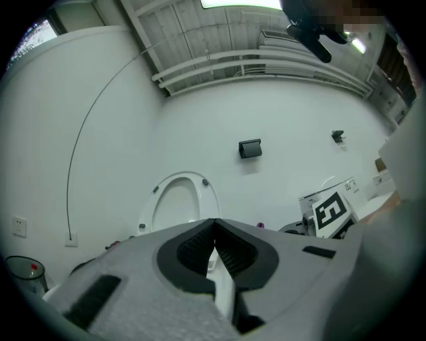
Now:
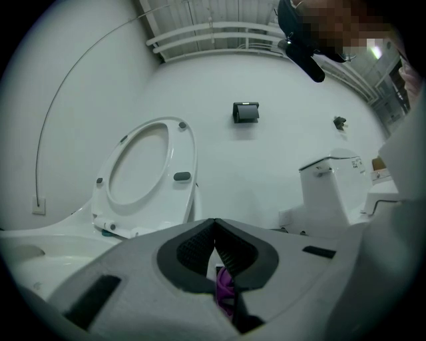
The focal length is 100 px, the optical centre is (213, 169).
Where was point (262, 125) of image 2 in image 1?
[266, 156]
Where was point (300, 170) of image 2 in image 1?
[299, 199]
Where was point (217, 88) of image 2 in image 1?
[223, 124]
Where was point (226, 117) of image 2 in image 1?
[233, 153]
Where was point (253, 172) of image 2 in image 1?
[261, 202]
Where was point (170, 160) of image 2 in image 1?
[202, 214]
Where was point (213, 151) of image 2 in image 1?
[225, 186]
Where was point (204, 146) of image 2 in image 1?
[218, 182]
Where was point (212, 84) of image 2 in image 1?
[217, 120]
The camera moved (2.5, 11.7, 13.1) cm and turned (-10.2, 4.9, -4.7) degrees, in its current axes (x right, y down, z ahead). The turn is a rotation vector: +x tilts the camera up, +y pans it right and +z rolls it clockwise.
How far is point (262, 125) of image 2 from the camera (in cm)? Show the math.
Same point in image 1: (266, 156)
Lens distortion: too large to triangulate
Estimated depth ≈ 66.2 cm
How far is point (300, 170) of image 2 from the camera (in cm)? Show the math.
Same point in image 1: (299, 199)
Lens distortion: too large to triangulate
Estimated depth ≈ 38.3 cm
